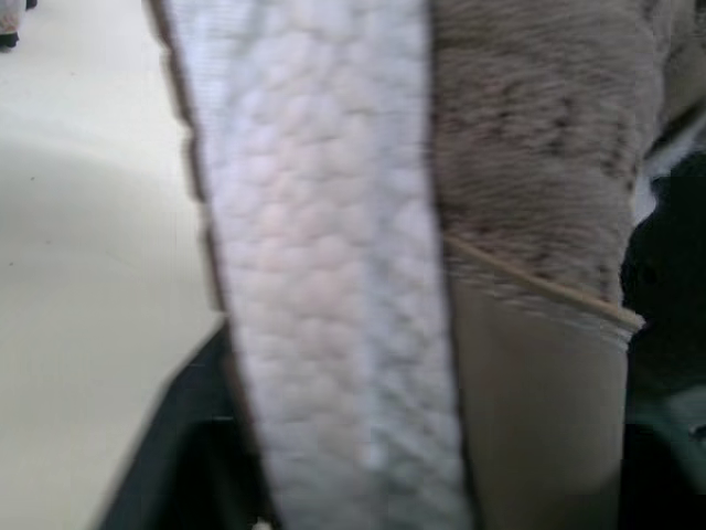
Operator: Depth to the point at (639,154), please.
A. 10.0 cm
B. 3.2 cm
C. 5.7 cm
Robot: C. 5.7 cm
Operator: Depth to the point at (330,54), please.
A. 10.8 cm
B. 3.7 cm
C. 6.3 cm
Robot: C. 6.3 cm
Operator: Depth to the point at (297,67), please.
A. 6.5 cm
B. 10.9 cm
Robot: A. 6.5 cm
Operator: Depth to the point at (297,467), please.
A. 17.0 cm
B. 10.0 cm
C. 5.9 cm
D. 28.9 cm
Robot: C. 5.9 cm
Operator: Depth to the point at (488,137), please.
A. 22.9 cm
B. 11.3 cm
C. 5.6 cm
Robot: C. 5.6 cm
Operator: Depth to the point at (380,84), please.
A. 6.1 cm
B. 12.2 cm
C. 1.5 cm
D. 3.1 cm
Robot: A. 6.1 cm
